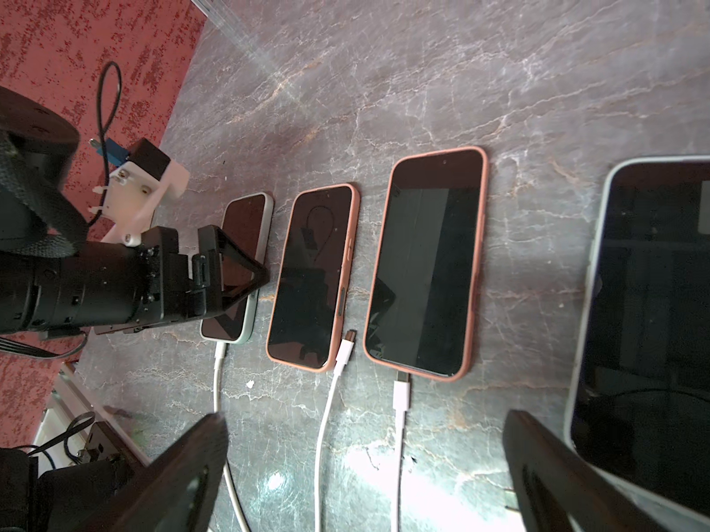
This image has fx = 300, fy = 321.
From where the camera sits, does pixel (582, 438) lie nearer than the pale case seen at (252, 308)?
yes
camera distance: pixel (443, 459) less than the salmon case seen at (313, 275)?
yes
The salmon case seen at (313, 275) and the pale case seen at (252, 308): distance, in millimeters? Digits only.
83
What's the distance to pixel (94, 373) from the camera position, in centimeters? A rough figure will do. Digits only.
46
